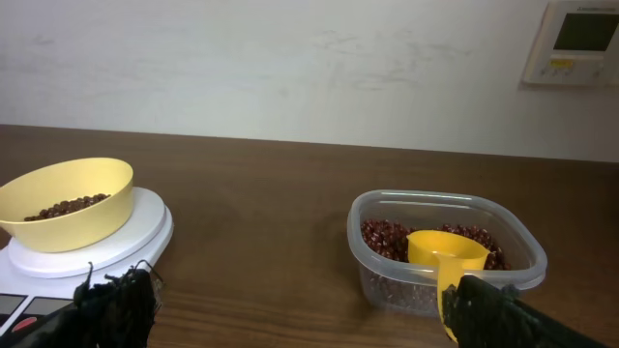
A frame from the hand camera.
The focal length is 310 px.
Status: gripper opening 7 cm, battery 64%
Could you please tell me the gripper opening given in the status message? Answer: The gripper opening is 7 cm.
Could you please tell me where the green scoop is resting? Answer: The scoop is yellow, and it's in the clear tub.
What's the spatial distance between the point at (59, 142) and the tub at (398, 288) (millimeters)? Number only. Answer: 662
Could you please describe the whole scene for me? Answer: A brown wooden surface holds a yellow bowl on a white scale at the left and a clear plastic tub with a yellow scoop at the right. Both the bowl and the tub contain small, dark reddish-brown pieces that look like beans. A pale wall with a white control panel is behind them, and dark gripper fingers show at the bottom.
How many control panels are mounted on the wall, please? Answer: There is one control panel on the wall.
